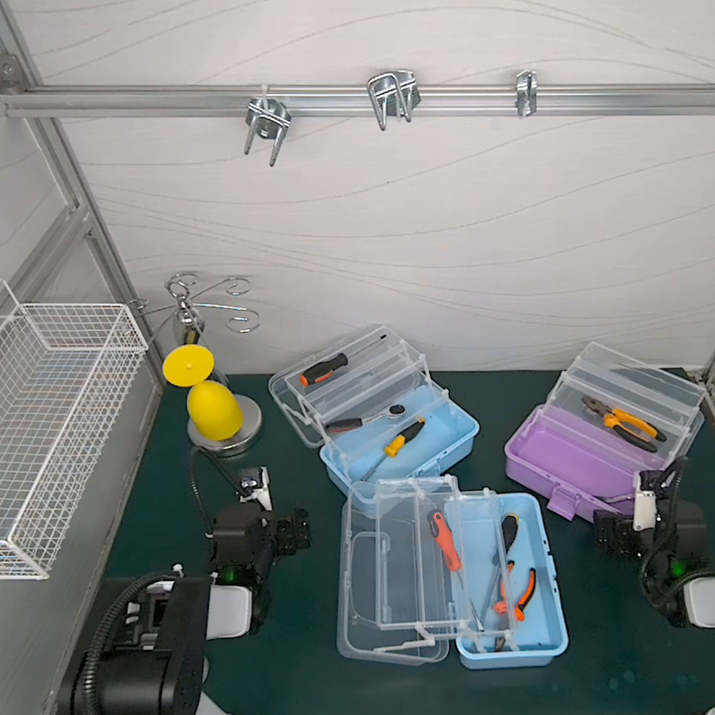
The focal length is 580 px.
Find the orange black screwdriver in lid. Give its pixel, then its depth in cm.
(321, 372), 103.5 cm
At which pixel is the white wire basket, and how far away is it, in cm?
(2, 461), 70.0 cm
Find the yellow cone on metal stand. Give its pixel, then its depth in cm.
(221, 421), 97.1 cm
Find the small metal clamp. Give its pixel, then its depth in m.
(526, 99), 0.797 m
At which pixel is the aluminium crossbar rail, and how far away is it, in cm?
(14, 98), 77.8 cm
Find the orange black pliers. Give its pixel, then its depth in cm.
(630, 428), 105.8 cm
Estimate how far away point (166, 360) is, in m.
0.87
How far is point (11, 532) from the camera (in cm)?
54.8
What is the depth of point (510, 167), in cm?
91.7
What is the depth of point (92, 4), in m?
0.76
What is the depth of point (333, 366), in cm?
105.4
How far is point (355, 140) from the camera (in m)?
0.88
